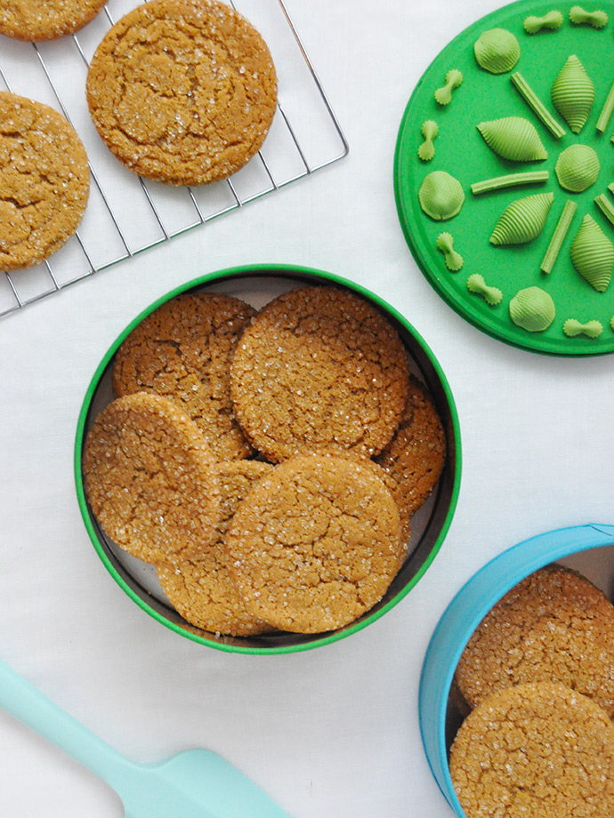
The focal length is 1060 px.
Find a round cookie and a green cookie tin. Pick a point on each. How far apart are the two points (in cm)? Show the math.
Round cookie: pixel (210, 569), depth ≈ 49.0 cm
Green cookie tin: pixel (421, 523), depth ≈ 52.6 cm
Difference across the image ≈ 10.3 cm
Depth difference = 52.6 - 49.0 = 3.6 cm
Straight-line distance = sqrt(difference across the image^2 + depth difference^2) = sqrt(10.3^2 + 3.6^2) = 10.9 cm
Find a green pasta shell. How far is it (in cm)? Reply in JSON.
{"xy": [593, 254], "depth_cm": 52.6}
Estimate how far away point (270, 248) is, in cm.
52.1
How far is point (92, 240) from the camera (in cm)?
51.8
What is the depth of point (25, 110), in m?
0.503
